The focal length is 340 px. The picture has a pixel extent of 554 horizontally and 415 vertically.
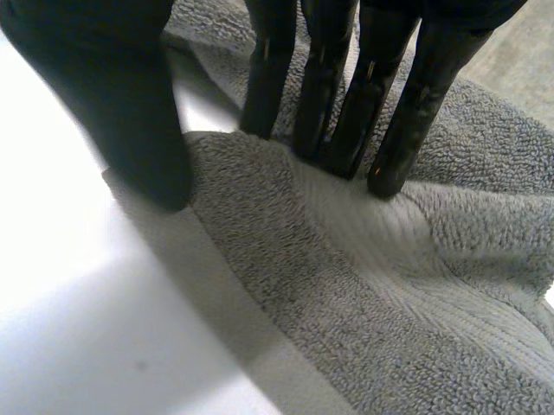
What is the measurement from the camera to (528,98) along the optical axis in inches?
23.50

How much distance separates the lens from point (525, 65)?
0.59m

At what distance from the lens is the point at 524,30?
0.58 metres

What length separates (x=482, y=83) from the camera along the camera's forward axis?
640mm

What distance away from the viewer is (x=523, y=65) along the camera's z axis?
59.3 centimetres

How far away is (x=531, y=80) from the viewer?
0.59 m
